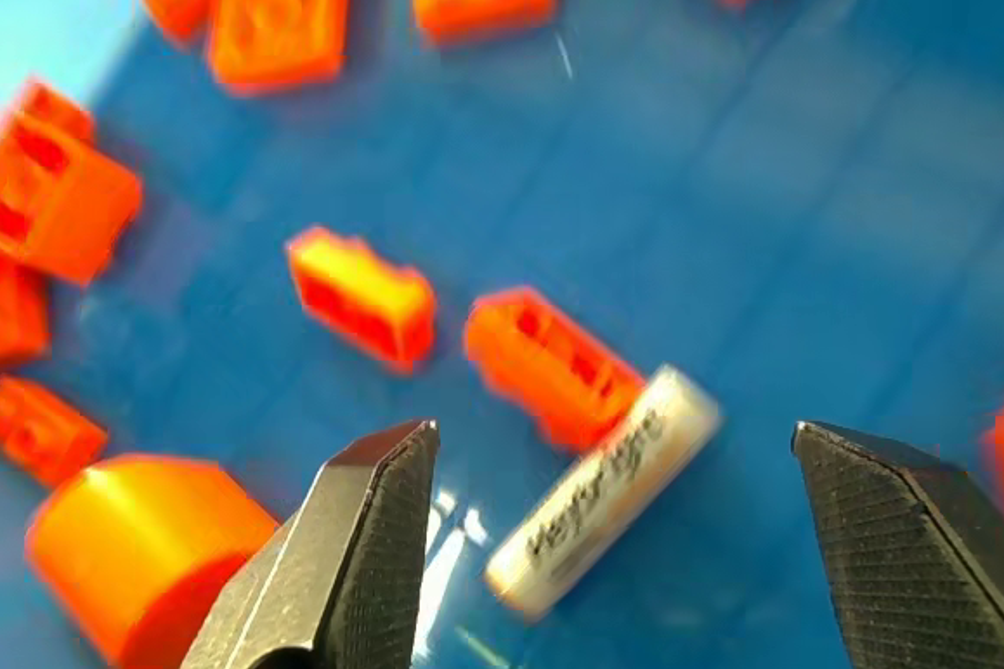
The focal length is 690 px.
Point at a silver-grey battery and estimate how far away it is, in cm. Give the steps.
Location: (602, 487)
Opposite edges: (573, 469), (632, 522)
Size in pixels = √((632 - 573)² + (522 - 469)²) = 79 px
Actual size ≈ 1.6 cm
Distance = focal length × actual size / size in pixels = 690 × 1.6 / 79 = 14.0 cm
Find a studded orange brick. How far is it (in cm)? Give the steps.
Location: (550, 366)
Opposite edges: (472, 310), (616, 424)
Size in pixels = √((616 - 472)² + (424 - 310)²) = 184 px
Actual size ≈ 3.8 cm
Distance = focal length × actual size / size in pixels = 690 × 3.8 / 184 = 14.2 cm
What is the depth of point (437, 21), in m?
0.180
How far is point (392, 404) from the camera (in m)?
0.166
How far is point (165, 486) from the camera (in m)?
0.151
